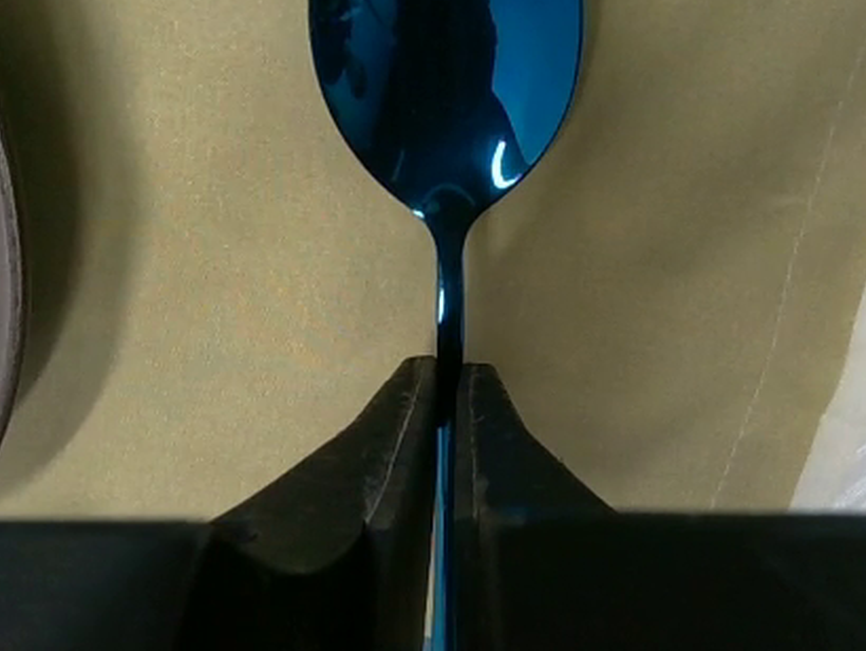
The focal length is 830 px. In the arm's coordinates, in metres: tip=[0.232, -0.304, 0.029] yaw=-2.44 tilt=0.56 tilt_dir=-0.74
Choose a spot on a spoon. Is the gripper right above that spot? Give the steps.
Spoon: pixel (444, 5)
Where the gripper would land: (454, 365)
Gap right in the image: about 0.002 m
Gap up in the image: about 0.064 m
Image right, in the arm's axes = (cos(yaw), sin(yaw)) = (cos(-2.44), sin(-2.44)) = (-0.764, -0.645)
Image up, in the arm's axes = (-sin(yaw), cos(yaw)) = (0.645, -0.764)
Move = gap right * image right + gap up * image up = 0.002 * (-0.764, -0.645) + 0.064 * (0.645, -0.764) = (0.040, -0.050) m
Target = tip + move = (0.232, -0.304) + (0.040, -0.050) = (0.272, -0.354) m
Distance to move = sqrt(0.040^2 + (-0.050)^2) = 0.064 m
Lined up (within 0.02 m)? 0.064 >= 0.02, so no
